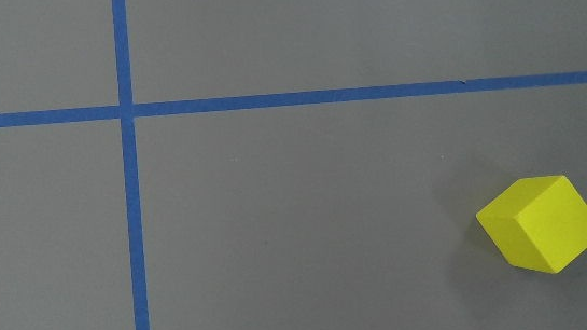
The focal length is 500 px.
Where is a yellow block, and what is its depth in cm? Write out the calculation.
Position in the image: (535, 222)
Edge pixels: (511, 184), (569, 263)
Size in the image = √((569 - 511)² + (263 - 184)²) = 98 px
Real size ≈ 7.0 cm
Distance from the camera = focal length · real size / size in the image = 500 · 7.0 / 98 = 35.7 cm
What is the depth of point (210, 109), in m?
0.38
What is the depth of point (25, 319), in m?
0.35
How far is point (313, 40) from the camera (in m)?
0.39
